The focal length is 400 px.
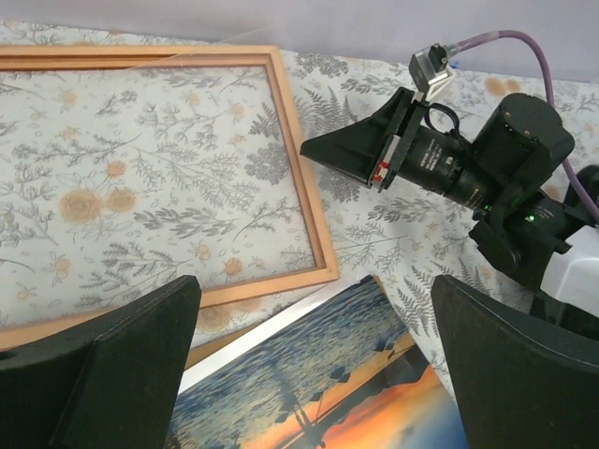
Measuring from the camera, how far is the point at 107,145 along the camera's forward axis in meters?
0.474

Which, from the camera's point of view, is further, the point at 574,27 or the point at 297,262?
the point at 574,27

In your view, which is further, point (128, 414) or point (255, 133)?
point (255, 133)

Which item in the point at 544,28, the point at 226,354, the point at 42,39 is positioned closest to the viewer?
the point at 226,354

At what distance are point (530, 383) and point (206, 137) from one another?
0.478m

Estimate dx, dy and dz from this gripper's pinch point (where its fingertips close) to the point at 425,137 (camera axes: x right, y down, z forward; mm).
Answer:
(115, -104, 233)

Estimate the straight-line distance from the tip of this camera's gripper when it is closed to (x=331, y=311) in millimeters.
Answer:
318

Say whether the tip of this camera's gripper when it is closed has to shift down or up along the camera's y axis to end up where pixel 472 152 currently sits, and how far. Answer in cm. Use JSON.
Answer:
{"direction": "up", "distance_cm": 8.8}

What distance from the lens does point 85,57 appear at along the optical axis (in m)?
0.500

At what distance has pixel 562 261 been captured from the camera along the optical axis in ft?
1.049

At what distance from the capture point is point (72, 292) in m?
0.412

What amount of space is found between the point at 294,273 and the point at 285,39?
33.4cm

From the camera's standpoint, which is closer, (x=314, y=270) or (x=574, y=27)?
(x=314, y=270)

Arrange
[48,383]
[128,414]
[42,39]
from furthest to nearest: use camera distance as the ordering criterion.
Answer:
1. [42,39]
2. [128,414]
3. [48,383]

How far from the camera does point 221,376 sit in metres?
0.409

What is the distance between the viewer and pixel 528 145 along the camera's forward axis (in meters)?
0.317

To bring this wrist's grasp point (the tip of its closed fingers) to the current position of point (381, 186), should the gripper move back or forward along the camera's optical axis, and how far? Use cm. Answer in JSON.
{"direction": "forward", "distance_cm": 24.1}

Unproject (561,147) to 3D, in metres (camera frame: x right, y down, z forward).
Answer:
(0.211, -0.062, 0.310)

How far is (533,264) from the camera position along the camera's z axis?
13.51 inches

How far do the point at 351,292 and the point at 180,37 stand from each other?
0.403 metres

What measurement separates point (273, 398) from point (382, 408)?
12.0 cm

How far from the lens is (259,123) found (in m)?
0.530

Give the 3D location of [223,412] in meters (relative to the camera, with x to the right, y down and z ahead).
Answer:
(-0.075, 0.186, 0.399)

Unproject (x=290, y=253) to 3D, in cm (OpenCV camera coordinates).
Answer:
(-1.0, 3.5, 47.6)

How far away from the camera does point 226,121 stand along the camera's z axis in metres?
0.520

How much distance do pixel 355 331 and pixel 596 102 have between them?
2.137 ft

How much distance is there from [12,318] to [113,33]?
0.361 m
